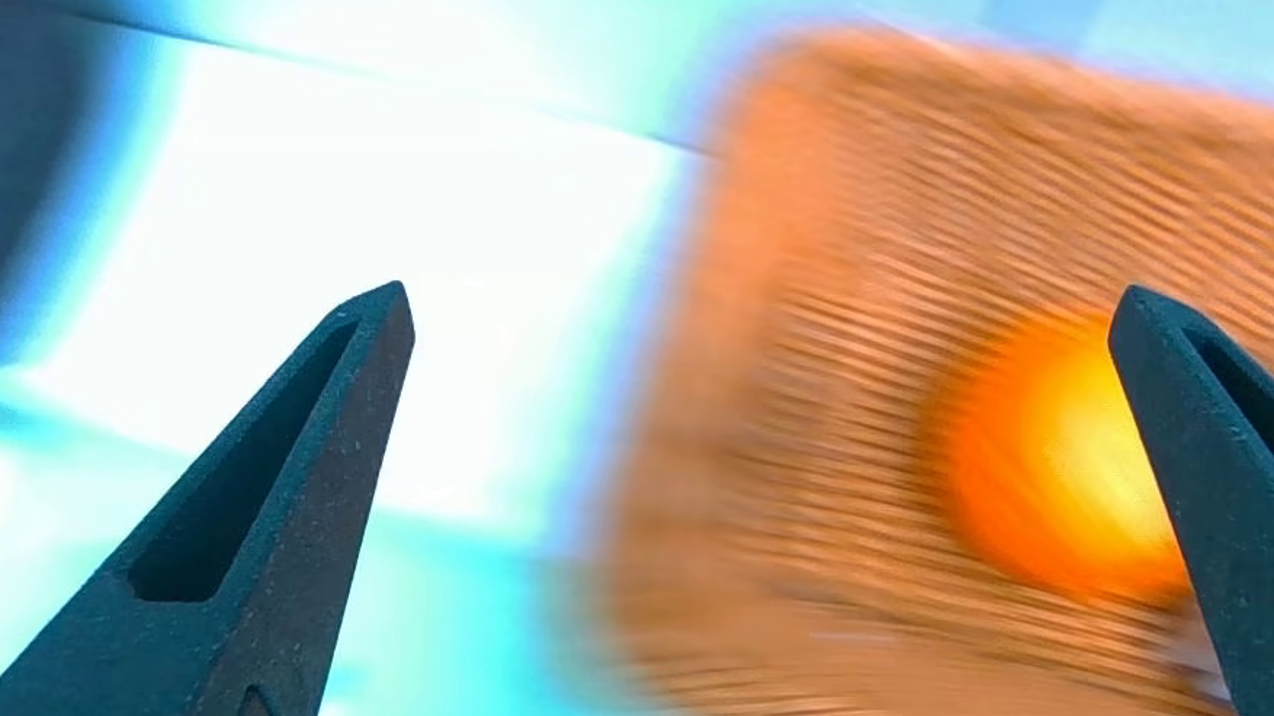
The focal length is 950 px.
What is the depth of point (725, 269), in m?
0.264
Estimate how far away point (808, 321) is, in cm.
30.9
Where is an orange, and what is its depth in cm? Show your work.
Pixel: (1059, 510)
Endpoints: (1005, 334), (1086, 598)
Size in pixels = √((1086 − 1005)² + (598 − 334)²) = 276 px
True size ≈ 7.5 cm
Distance from the camera = focal length × true size / size in pixels = 950 × 7.5 / 276 = 25.8 cm
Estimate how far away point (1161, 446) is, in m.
0.113
